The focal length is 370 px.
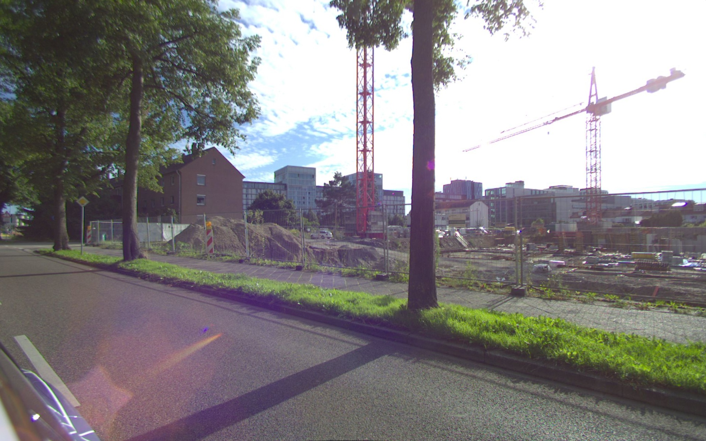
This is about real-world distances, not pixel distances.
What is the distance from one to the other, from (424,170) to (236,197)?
5299cm

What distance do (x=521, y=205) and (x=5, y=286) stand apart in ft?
41.3

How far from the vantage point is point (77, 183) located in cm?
2295

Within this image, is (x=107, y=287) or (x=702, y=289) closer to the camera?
(x=107, y=287)

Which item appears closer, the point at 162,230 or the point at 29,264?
the point at 29,264

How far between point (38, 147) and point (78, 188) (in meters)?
3.80

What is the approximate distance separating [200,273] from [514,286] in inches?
338

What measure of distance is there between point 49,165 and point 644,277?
37745mm

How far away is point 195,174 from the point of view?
50514 mm

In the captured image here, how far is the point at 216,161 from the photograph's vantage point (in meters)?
52.9

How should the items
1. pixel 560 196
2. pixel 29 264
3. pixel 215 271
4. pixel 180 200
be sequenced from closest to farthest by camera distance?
pixel 560 196 < pixel 215 271 < pixel 29 264 < pixel 180 200

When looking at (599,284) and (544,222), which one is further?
(599,284)

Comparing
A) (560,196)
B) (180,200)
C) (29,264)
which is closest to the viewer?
(560,196)

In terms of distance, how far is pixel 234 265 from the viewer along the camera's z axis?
44.9 feet

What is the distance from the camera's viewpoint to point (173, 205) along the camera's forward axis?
50.6 metres

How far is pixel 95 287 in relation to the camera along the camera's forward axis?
9.41m

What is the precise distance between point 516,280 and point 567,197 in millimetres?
2044

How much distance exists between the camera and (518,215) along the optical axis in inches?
302

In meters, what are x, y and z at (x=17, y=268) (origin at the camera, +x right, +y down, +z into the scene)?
(-12.36, 1.79, 13.74)

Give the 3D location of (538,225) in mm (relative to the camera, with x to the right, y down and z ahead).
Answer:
(3903, 127, 7494)

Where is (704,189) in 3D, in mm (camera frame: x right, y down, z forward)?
(5618, -460, 5779)

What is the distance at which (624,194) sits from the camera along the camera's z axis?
6.52m

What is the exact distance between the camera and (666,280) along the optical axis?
78.3 feet
